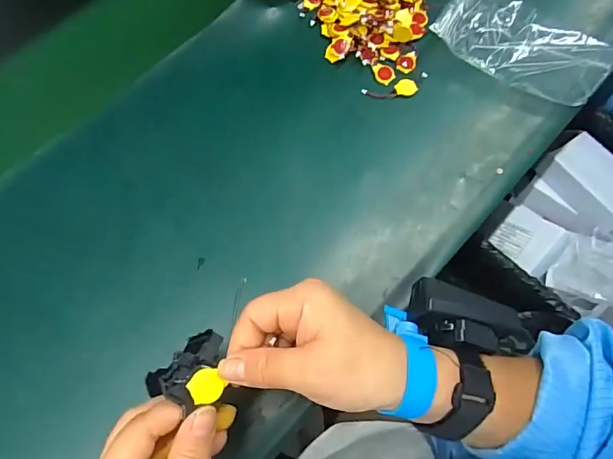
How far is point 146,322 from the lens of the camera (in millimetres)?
416

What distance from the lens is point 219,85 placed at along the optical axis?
18.07 inches

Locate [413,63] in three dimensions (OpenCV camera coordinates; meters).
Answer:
(0.116, -0.181, 0.486)

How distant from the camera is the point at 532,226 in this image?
0.632m

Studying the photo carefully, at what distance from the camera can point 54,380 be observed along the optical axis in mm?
382

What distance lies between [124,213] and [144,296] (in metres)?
0.080

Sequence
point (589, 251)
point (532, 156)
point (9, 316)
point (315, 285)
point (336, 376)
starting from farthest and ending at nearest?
point (589, 251), point (532, 156), point (9, 316), point (315, 285), point (336, 376)

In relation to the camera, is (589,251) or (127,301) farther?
(589,251)

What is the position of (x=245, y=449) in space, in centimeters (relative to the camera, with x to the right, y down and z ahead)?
(-4.8, 17.2, 34.8)

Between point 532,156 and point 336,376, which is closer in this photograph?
point 336,376

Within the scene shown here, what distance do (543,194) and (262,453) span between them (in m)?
0.549

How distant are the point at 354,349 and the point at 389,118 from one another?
29.2 cm

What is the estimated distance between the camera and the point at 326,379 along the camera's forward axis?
0.247 m

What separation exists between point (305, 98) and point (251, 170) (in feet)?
0.316

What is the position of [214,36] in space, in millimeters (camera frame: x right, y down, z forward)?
(-98, -204, 472)

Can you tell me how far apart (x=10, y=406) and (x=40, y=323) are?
7.0cm

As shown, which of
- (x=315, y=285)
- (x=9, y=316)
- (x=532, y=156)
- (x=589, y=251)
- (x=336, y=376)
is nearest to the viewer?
(x=336, y=376)

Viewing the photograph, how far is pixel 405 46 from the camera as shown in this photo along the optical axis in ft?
1.621

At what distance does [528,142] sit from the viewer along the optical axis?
0.453 m

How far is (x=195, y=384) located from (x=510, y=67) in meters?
0.446

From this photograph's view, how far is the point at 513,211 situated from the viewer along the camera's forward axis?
66.6cm

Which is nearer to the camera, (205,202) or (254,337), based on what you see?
(254,337)

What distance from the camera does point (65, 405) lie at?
38.3 centimetres
